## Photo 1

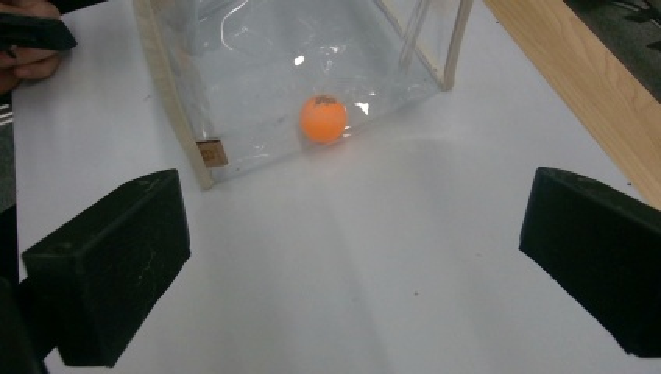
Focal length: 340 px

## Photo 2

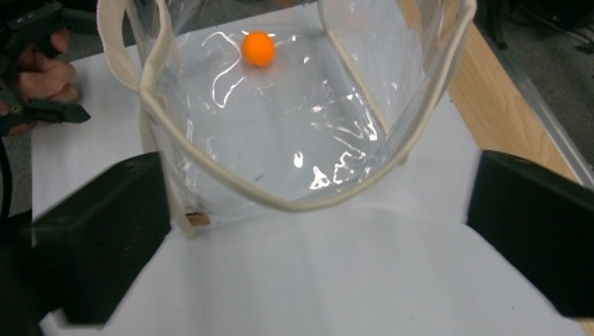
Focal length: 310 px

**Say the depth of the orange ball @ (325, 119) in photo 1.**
I'd estimate 28.0 cm.

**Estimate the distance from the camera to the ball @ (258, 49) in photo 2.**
36.1 cm.

